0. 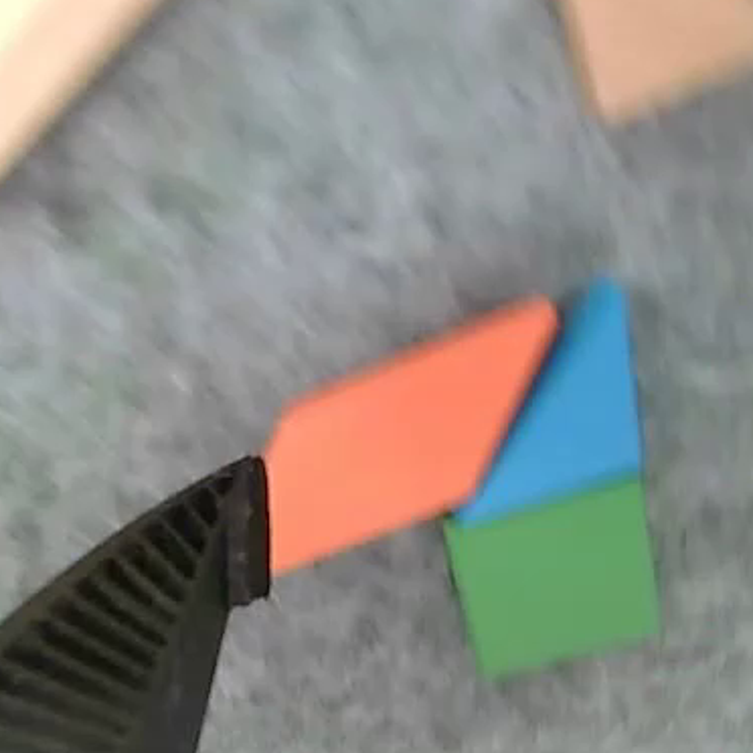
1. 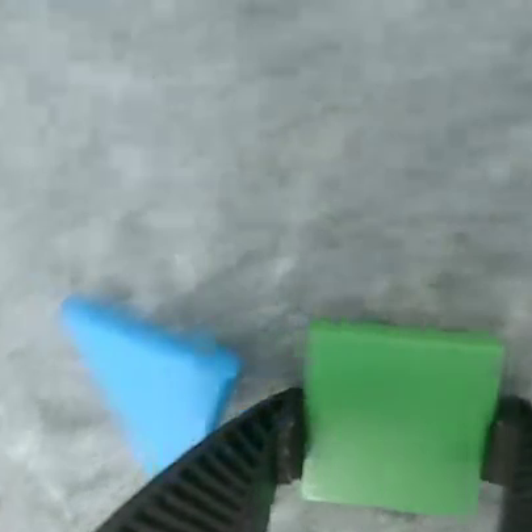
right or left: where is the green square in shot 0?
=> right
